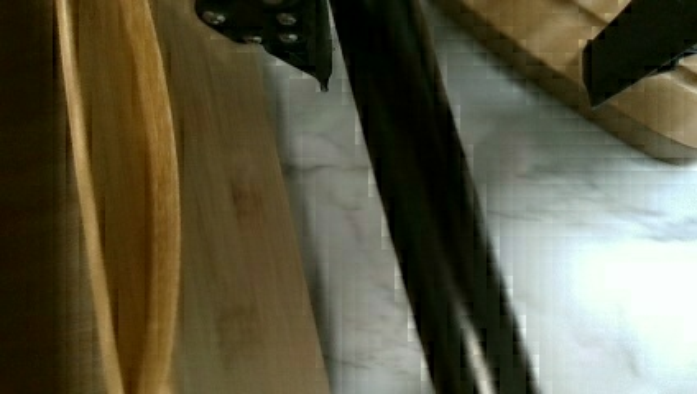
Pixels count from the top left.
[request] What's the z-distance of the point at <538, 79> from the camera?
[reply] roughly 19.7 cm
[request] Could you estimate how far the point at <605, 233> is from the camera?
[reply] roughly 18.7 cm
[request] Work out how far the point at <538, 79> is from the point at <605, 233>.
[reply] roughly 6.4 cm
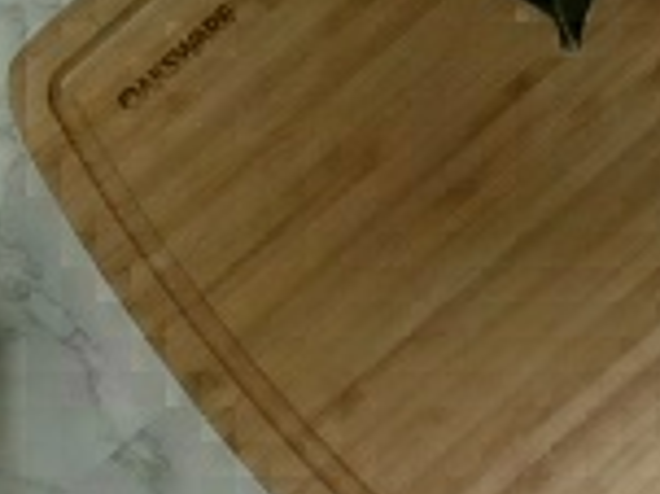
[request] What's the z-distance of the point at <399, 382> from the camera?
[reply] roughly 44.7 cm
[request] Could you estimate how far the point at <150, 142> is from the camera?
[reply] roughly 48.2 cm
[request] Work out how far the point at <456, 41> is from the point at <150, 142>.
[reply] roughly 11.2 cm
